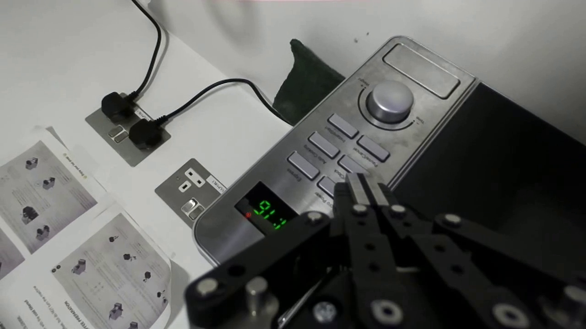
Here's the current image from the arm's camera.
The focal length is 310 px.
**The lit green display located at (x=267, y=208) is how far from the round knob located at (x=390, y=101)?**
11.6 centimetres

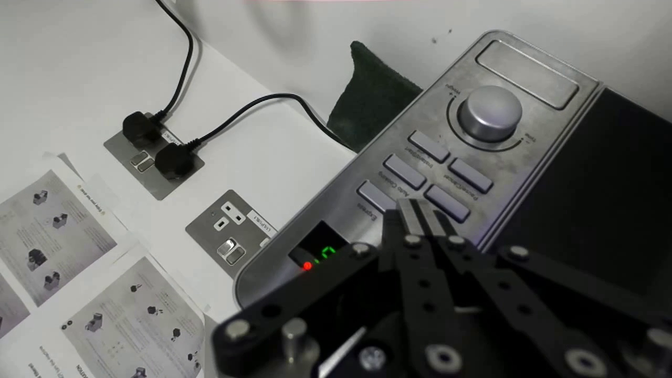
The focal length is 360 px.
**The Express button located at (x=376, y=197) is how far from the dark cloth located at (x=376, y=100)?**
23.2 centimetres

